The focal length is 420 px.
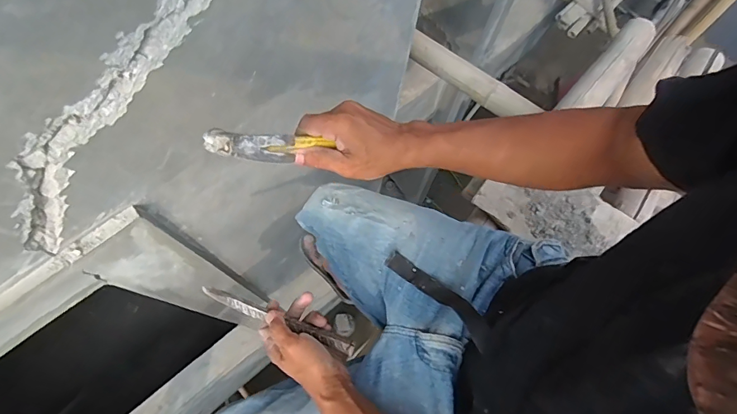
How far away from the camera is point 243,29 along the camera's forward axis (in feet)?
1.558

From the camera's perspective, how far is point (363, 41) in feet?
2.113

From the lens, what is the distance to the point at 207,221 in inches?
30.23

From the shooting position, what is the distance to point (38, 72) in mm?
358

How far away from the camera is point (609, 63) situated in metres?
0.939

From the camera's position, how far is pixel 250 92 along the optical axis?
0.564 m

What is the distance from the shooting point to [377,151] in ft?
1.404

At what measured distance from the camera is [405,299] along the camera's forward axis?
568 mm

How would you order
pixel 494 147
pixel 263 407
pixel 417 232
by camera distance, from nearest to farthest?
pixel 494 147 → pixel 263 407 → pixel 417 232

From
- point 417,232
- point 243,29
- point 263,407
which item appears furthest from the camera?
point 417,232

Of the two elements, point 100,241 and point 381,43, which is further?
point 381,43

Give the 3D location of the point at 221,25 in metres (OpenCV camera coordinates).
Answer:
(-0.155, -0.192, 0.445)

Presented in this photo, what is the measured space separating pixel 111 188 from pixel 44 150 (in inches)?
4.16

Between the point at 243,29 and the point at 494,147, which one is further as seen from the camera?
the point at 243,29

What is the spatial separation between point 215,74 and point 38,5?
189 millimetres

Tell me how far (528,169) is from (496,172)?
0.032 m

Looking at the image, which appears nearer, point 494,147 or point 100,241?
point 494,147

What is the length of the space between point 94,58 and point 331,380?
403 mm

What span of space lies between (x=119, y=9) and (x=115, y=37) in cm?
2.7

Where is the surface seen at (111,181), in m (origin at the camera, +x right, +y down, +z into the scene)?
(-0.313, -0.031, 0.513)

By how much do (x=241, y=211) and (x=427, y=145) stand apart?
1.698 ft

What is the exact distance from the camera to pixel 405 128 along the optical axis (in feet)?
1.467

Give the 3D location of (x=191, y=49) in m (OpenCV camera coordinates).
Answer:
(-0.186, -0.165, 0.441)
